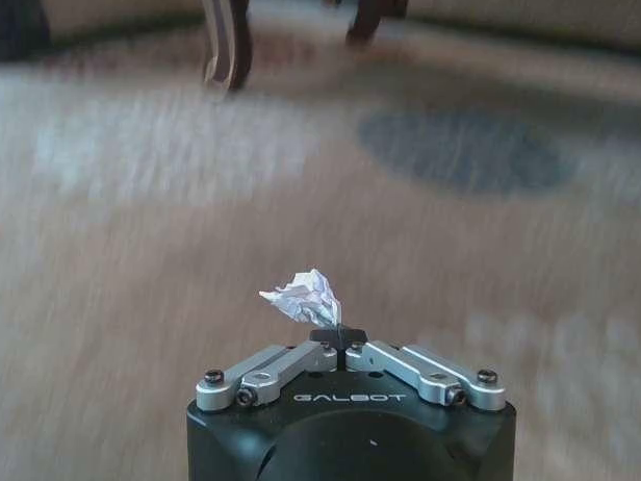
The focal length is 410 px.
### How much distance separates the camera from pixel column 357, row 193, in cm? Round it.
Somewhere near 56 cm.

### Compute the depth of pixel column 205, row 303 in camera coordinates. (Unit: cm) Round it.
I'd say 38 cm.

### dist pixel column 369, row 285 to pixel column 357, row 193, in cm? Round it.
I get 18 cm.

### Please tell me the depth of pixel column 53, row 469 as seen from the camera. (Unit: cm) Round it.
26 cm or so.

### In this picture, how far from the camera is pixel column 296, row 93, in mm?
About 881 mm from the camera.

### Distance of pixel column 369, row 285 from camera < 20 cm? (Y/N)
N

